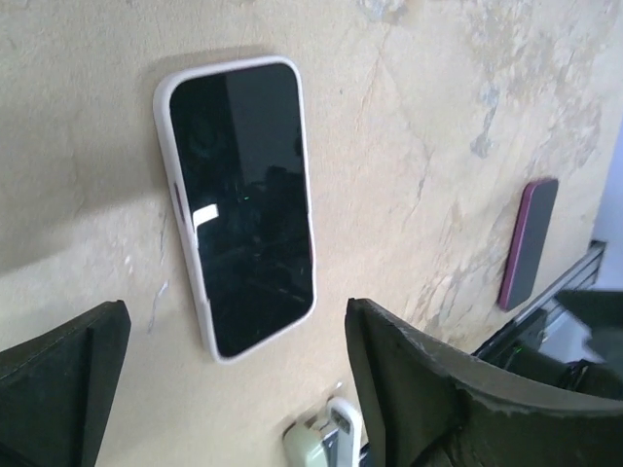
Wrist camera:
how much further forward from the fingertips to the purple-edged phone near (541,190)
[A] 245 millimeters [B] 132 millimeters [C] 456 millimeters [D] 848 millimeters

A

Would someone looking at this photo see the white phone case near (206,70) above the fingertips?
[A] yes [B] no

A

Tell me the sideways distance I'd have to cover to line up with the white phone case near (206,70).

left by 14 millimeters

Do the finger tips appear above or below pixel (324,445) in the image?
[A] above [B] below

A

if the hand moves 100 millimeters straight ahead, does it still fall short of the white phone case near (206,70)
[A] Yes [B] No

B

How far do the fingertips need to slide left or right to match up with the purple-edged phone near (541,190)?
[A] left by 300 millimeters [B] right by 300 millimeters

B

